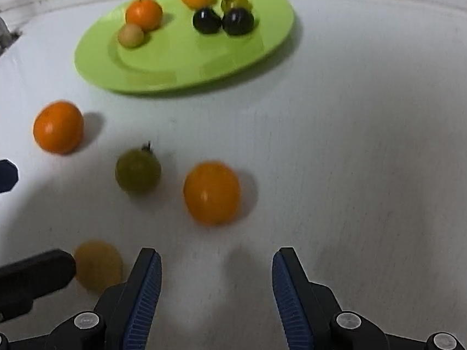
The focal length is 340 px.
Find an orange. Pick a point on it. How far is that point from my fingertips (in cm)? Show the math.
Where the fingertips would meet: at (219, 259), depth ≈ 12.9 cm
Orange: at (211, 192), depth ≈ 16.9 cm
Forward = object depth - fingertip depth = 16.9 - 12.9 = 4.0 cm
Right of the fingertips ≈ -0.3 cm
Down from the fingertips ≈ -2.3 cm
Distance = √(forward² + right² + down²) = √(4.0² + (-0.3)² + (-2.3)²) = 4.6 cm
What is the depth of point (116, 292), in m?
0.091
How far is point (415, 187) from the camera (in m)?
0.179
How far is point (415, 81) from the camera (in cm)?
23.7
